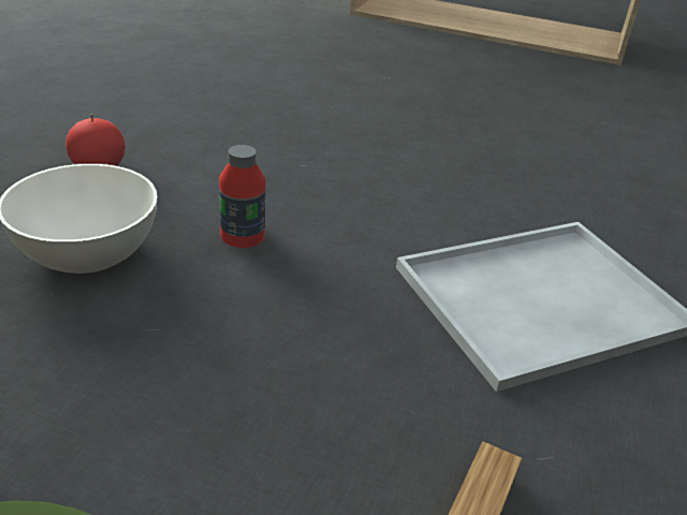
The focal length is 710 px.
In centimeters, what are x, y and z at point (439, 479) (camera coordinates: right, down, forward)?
(7.7, 17.7, 57.2)

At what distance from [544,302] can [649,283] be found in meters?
0.127

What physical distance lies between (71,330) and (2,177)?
0.327 meters

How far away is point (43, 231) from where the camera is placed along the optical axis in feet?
2.572

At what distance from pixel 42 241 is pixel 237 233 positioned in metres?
0.208

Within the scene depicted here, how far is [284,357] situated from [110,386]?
0.517ft

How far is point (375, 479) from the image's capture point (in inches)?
22.33

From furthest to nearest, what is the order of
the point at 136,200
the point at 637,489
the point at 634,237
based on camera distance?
the point at 634,237 → the point at 136,200 → the point at 637,489

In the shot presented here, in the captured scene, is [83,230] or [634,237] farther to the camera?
[634,237]

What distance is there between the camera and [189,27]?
1.425 m

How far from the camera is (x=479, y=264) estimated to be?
817 millimetres

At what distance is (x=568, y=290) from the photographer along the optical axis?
789 mm

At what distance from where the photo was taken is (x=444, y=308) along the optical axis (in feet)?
2.391

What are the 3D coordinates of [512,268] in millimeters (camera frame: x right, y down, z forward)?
(193, 13, 815)

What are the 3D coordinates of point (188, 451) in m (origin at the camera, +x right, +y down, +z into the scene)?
(-0.125, 0.156, 0.576)

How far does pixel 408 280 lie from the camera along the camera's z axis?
0.782 m

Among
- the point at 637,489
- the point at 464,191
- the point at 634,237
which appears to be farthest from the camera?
the point at 464,191

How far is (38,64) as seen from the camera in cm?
120.8

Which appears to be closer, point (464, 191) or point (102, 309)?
point (102, 309)

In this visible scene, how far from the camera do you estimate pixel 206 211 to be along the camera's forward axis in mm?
871

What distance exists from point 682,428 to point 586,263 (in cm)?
24.7

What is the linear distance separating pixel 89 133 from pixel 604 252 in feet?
2.109

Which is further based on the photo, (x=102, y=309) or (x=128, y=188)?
(x=128, y=188)
